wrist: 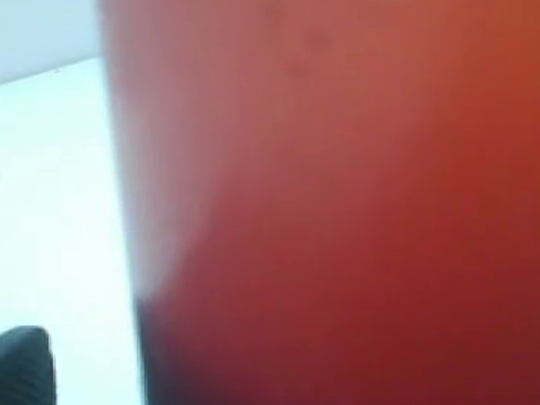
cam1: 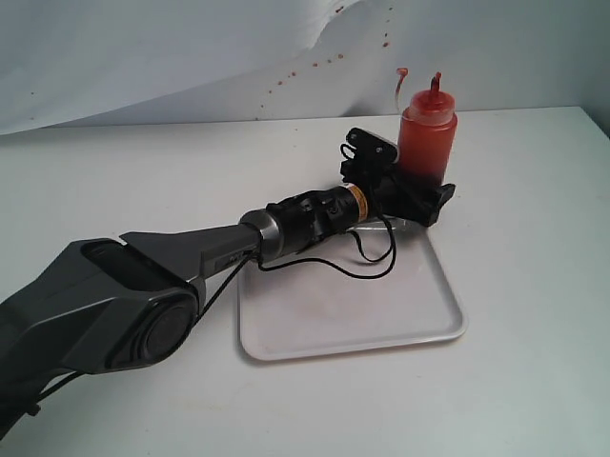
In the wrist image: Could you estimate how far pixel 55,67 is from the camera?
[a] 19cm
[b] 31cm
b
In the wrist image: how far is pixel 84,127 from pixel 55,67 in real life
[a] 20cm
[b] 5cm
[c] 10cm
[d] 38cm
b
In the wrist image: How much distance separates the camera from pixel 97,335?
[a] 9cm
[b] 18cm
b
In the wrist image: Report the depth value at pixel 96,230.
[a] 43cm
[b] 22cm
b
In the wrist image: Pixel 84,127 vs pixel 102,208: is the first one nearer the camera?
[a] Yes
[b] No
b
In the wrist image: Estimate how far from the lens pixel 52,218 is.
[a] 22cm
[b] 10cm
a
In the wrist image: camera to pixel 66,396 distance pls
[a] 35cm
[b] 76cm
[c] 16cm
c
